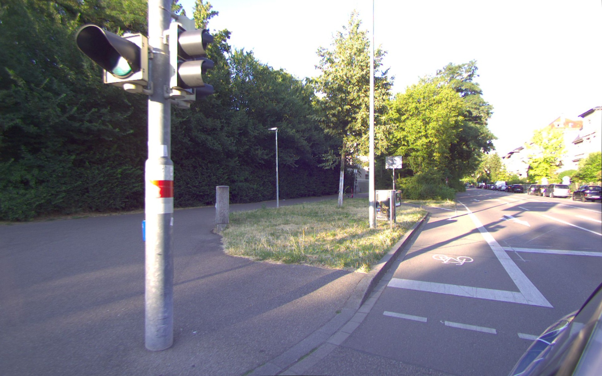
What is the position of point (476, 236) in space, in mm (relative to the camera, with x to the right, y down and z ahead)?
(5381, 1492, 9332)

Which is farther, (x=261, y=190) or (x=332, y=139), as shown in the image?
(x=332, y=139)

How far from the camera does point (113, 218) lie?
41.2 ft

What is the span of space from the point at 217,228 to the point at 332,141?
25.1 meters

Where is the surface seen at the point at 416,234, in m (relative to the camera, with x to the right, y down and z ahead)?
(3.83, 1.54, 9.95)

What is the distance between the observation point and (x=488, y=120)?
42217mm

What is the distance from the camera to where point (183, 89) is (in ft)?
9.29

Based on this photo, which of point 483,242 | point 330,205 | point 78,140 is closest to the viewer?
point 483,242

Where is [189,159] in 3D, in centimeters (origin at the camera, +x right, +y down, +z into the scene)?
(-648, -145, 1872)

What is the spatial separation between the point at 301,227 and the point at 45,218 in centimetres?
1019

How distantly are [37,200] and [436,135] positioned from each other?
3137 cm

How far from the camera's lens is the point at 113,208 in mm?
15766

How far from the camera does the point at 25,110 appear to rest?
1117cm

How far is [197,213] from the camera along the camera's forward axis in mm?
14780

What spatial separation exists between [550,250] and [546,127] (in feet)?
260

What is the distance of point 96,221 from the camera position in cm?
1164

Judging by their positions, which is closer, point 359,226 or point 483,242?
point 483,242

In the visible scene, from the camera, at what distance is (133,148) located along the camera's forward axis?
1499 centimetres

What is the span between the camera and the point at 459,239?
28.9ft

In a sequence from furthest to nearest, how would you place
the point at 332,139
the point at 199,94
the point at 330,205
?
the point at 332,139 → the point at 330,205 → the point at 199,94

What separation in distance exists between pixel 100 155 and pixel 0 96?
3860 millimetres

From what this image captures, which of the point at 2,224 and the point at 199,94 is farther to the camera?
the point at 2,224

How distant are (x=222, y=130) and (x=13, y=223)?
11.1 meters
